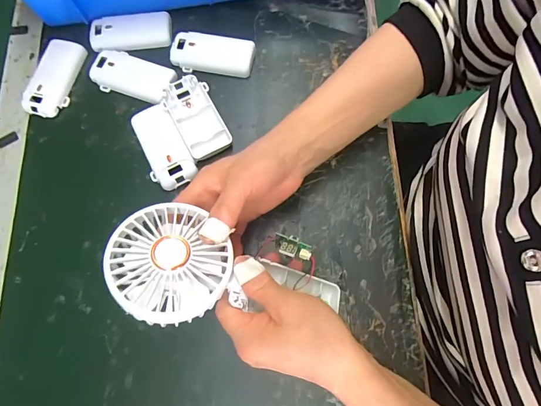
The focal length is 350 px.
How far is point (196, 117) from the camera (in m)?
0.369
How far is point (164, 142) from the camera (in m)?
0.360
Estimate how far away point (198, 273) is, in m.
0.247
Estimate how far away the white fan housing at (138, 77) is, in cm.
38.6
